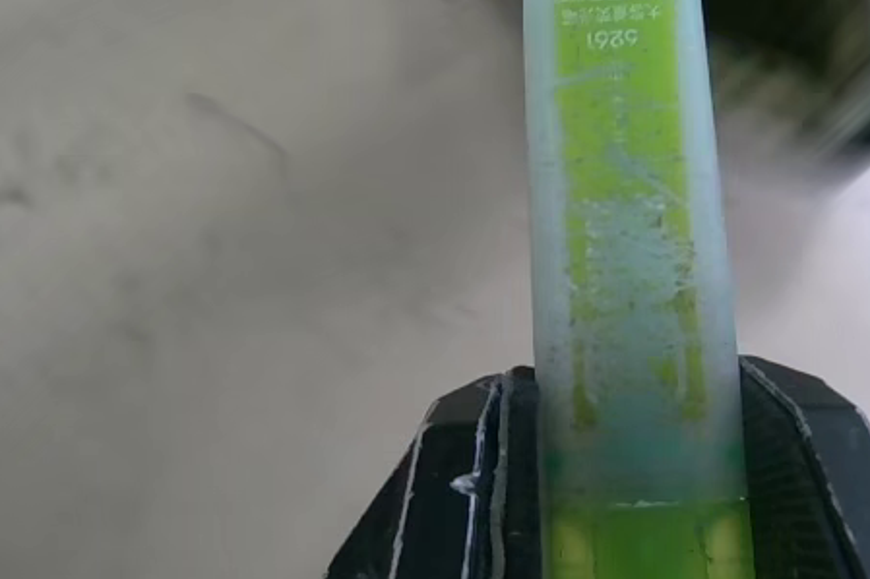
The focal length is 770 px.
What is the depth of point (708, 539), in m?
0.08
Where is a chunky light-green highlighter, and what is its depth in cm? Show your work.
Position in the image: (628, 192)
Endpoints: (535, 361), (735, 351)
Span in the image = √((735 - 535)² + (361 - 351)²) = 200 px
True span ≈ 2.3 cm
Depth = focal length × true span / span in the image = 770 × 2.3 / 200 = 8.9 cm
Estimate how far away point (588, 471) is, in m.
0.08
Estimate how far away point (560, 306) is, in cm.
9.0
